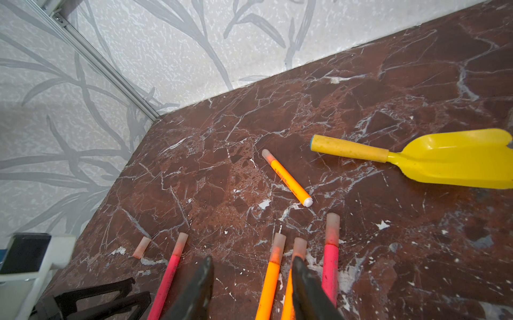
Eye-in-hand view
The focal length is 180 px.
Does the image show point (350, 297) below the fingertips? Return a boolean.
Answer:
True.
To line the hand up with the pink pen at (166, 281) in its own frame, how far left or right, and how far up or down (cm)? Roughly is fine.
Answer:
In the end effector's frame, pointing the fingers straight at the pink pen at (166, 281) calls for a shift of 13 cm to the left and 20 cm down.
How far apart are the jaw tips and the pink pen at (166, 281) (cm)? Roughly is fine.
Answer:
About 27 cm straight-line.
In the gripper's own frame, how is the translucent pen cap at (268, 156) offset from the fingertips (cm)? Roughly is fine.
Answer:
You'd move 4 cm to the right, 6 cm down and 24 cm forward.
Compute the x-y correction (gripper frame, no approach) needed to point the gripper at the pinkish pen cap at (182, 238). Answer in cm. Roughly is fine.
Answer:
Aligning the claw with the pinkish pen cap at (182, 238) in the gripper's frame takes 12 cm to the left and 18 cm down.
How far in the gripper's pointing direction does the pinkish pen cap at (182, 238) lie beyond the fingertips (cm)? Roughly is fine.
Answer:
17 cm from the fingertips.
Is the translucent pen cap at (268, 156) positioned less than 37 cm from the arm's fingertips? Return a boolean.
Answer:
True
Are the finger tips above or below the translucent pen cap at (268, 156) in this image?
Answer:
The finger tips appear below the translucent pen cap at (268, 156) in the image.
